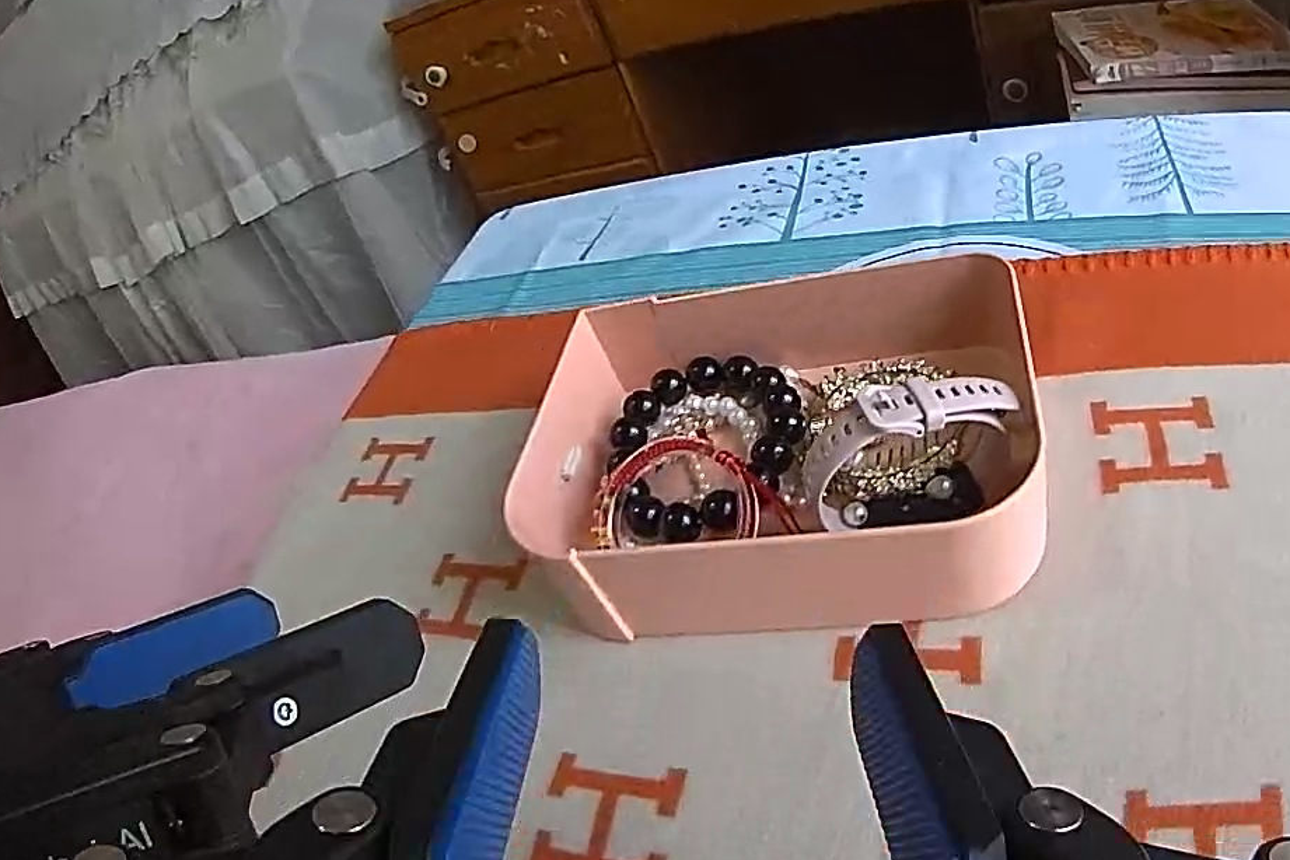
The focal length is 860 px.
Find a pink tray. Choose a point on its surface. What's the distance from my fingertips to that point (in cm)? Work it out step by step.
Where the fingertips would meet: pixel (701, 677), depth ≈ 12.9 cm
Pink tray: pixel (954, 314), depth ≈ 32.4 cm
Ahead = object depth − fingertip depth = 32.4 − 12.9 = 19.5 cm
Right of the fingertips ≈ 10.1 cm
Down from the fingertips ≈ -8.6 cm
Total distance = √(ahead² + right² + down²) = √(19.5² + 10.1² + (-8.6)²) = 23.6 cm
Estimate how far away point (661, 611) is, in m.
0.276
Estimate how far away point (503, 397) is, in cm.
42.4
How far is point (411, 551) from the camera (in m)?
0.365
